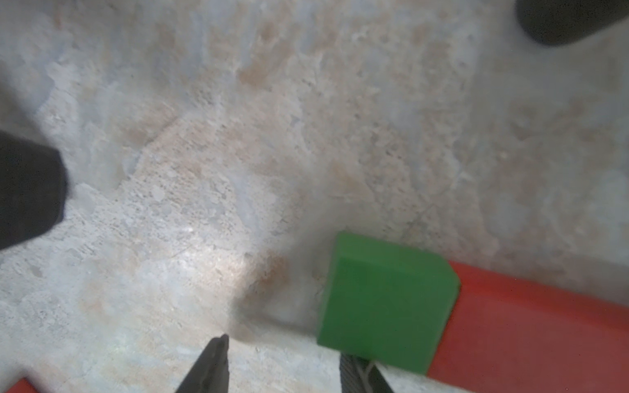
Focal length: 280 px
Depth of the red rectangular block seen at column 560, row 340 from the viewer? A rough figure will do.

77 millimetres or so.

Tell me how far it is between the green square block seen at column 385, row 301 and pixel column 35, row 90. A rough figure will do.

That's roughly 131 millimetres.

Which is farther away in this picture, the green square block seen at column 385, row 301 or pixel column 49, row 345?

I'd go with pixel column 49, row 345.

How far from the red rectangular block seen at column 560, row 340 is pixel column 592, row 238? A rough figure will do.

About 29 millimetres, straight-line.

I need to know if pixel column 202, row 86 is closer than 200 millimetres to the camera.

yes

